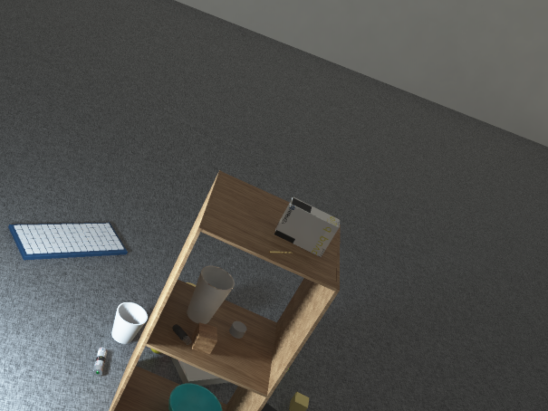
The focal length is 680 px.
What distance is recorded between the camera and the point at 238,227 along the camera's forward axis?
3.852 feet

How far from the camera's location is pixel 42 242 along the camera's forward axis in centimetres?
175.6

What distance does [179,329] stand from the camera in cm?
130.0

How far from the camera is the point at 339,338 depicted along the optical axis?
6.649 ft

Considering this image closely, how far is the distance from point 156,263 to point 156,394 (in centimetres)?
48.1

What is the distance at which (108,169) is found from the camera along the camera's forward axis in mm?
2219

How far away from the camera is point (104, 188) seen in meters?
2.12

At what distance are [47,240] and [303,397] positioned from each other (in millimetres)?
779

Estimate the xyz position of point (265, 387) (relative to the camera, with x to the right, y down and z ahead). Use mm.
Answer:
(-16, 345, 1296)

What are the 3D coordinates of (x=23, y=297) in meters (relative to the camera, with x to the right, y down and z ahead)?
(-0.599, 0.220, 1.591)

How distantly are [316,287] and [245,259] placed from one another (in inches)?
34.61

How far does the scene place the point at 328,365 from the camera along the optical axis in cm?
190.0

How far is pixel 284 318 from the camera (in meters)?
1.42

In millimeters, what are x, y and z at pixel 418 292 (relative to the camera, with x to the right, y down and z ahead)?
(508, 310, 2458)

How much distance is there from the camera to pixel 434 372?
6.889 ft

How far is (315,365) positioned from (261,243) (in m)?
0.81
